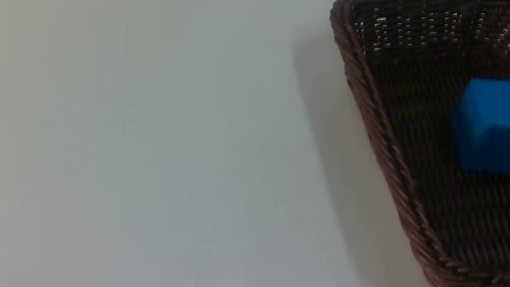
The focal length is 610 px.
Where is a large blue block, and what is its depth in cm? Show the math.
Pixel: (484, 125)
Opposite edges: (481, 79), (481, 171)
Size in the image = 171 − 79 = 92 px
Physical size ≈ 6.9 cm
Distance from the camera = focal length × physical size ÷ size in the image = 610 × 6.9 ÷ 92 = 45.8 cm
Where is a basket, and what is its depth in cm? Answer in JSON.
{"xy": [391, 163], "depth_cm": 42.1}
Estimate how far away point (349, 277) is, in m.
0.442
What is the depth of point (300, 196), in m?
0.488
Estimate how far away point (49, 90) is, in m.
0.571
